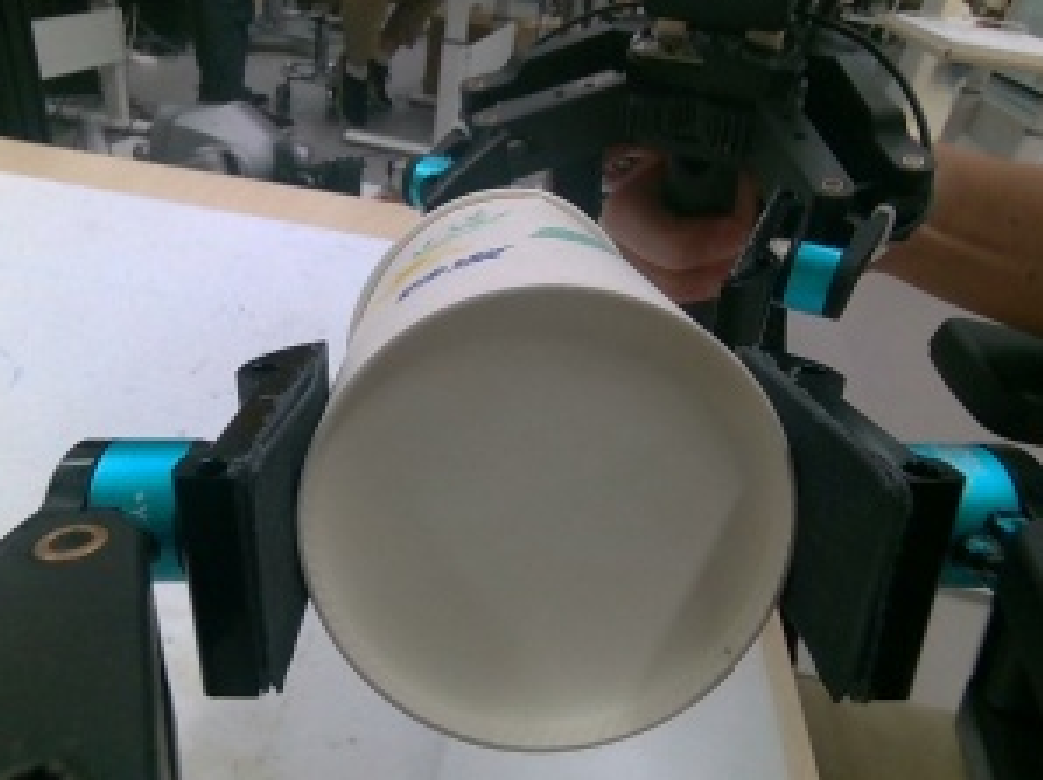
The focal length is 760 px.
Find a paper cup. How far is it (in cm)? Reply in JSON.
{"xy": [547, 505], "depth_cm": 8.3}
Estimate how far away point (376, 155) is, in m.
2.62
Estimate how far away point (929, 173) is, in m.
0.18
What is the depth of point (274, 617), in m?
0.08
